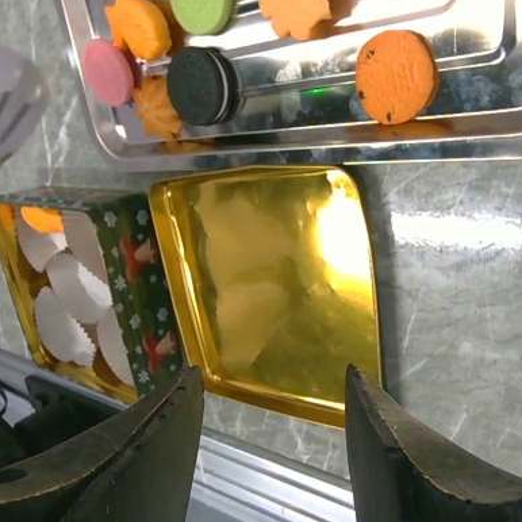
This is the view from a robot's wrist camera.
Operator: Which arrow key, right or left, moves a cursor on this image from the black cookie @ x=203, y=87 toward the orange cookie @ x=395, y=69?
Robot: right
Operator: To slide the orange cookie @ x=395, y=69 toward the centre of the photo, which side of it should I push, right or left?
Robot: right
